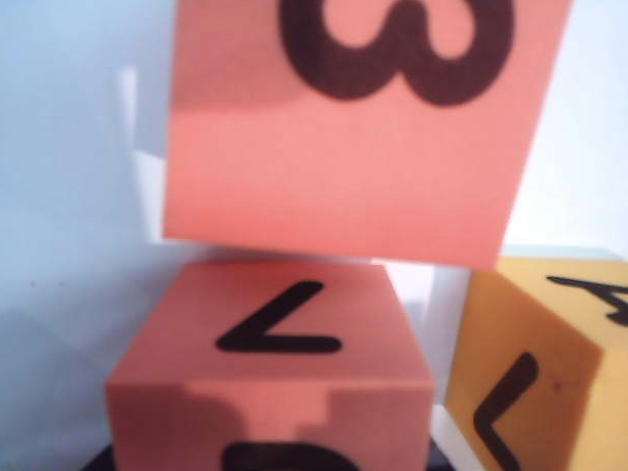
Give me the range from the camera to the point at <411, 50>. That's 2.4 in.
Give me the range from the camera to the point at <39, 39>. That's 3.9 in.
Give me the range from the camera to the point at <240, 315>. That's 3.3 in.
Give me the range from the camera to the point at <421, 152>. That's 2.6 in.
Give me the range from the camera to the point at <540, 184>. That's 4.9 in.
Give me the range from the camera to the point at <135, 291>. That's 4.7 in.
